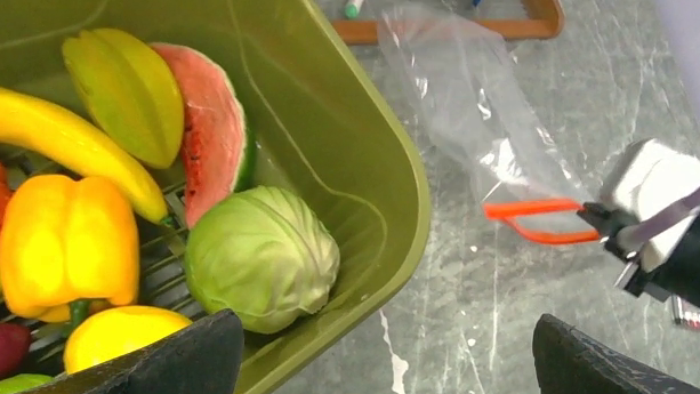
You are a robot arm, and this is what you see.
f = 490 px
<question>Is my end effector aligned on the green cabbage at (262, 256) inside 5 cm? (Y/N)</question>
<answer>N</answer>
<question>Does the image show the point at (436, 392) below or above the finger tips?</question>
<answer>below</answer>
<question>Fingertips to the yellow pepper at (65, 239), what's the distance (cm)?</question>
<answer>approximately 21.7 cm</answer>
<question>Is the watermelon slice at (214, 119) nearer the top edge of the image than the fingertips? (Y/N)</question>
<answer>Y</answer>
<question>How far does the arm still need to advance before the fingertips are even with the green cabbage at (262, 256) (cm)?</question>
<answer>approximately 10.5 cm</answer>
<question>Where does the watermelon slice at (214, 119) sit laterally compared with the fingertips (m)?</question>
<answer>0.136 m to the left</answer>
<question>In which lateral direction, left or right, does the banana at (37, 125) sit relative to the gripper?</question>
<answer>left</answer>
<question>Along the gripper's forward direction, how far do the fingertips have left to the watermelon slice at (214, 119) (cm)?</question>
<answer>approximately 22.3 cm</answer>
